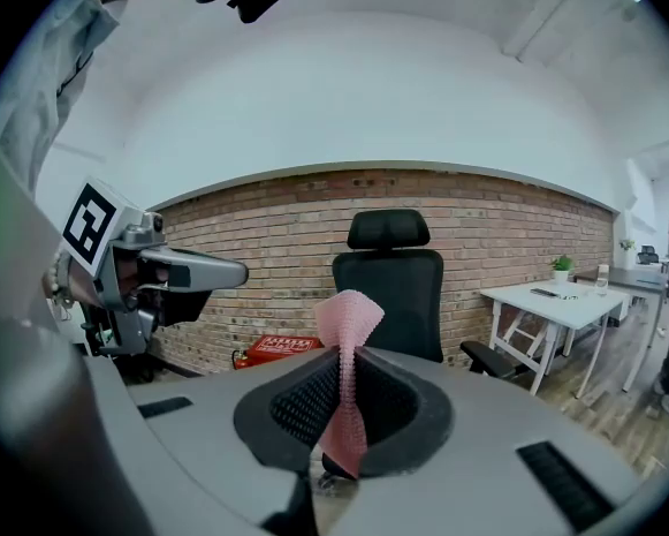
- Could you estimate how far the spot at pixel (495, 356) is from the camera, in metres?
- 0.424 metres
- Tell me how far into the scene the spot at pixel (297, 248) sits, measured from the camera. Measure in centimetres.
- 99.5 centimetres
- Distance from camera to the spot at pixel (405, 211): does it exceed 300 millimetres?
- Yes
